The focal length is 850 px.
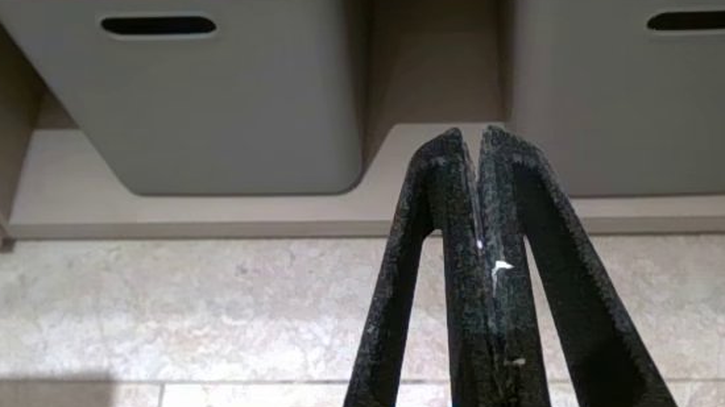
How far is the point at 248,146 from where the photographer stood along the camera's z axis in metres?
0.732

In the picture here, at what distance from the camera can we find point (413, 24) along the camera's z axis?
0.900 metres

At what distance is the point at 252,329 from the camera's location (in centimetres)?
79.6

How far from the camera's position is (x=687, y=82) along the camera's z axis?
1.996 ft

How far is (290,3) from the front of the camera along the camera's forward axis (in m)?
0.564

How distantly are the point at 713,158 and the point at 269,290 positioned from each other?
415 millimetres

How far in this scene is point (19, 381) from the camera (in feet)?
2.590

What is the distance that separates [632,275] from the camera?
31.26 inches

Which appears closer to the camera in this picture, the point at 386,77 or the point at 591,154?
the point at 591,154

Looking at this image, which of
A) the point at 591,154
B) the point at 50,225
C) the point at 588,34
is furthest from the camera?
the point at 50,225

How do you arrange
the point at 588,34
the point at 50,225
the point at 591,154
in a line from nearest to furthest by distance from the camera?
the point at 588,34 → the point at 591,154 → the point at 50,225

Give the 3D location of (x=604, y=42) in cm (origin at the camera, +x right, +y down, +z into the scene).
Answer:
(16.5, -11.0, 57.2)

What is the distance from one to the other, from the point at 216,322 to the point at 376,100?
265 millimetres

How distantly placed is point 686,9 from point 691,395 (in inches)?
14.35

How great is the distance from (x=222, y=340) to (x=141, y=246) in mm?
131

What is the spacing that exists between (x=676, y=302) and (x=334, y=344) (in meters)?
0.317

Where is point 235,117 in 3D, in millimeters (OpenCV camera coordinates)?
(-100, -69, 689)

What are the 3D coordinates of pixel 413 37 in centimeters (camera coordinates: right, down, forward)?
(5.5, -17.4, 89.2)

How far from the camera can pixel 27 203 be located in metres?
0.834

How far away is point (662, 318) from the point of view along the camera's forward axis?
771mm

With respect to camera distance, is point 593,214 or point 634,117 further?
point 593,214

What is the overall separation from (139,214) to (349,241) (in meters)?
0.201
